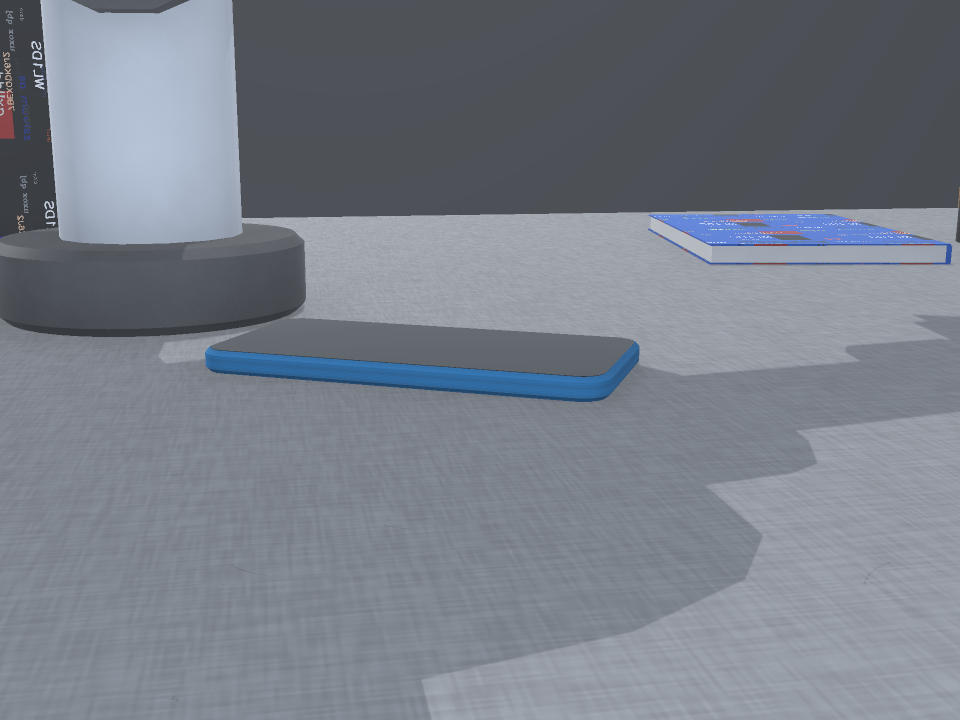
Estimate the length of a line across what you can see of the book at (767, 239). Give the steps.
True size ≈ 18.3 cm
Opposite edges: (665, 239), (932, 239)
Apparent size = 932 − 665 = 267 px
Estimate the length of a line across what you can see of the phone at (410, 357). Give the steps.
True size ≈ 14.6 cm
Opposite edges: (212, 346), (629, 371)
Apparent size = √((629 − 212)² + (371 − 346)²) = 418 px
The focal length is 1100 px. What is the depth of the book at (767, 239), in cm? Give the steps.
Distance = focal length × true size ÷ apparent size = 1100 × 18.3 ÷ 267 = 75.4 cm
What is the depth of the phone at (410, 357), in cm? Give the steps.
Distance = focal length × true size ÷ apparent size = 1100 × 14.6 ÷ 418 = 38.4 cm
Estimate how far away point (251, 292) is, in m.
0.47
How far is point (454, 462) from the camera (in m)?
0.28
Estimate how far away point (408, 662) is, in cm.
18.0
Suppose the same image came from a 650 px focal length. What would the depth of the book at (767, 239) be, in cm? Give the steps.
Distance = focal length × true size ÷ apparent size = 650 × 18.3 ÷ 267 = 44.6 cm
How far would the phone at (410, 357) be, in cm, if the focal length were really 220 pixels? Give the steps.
Distance = focal length × true size ÷ apparent size = 220 × 14.6 ÷ 418 = 7.7 cm
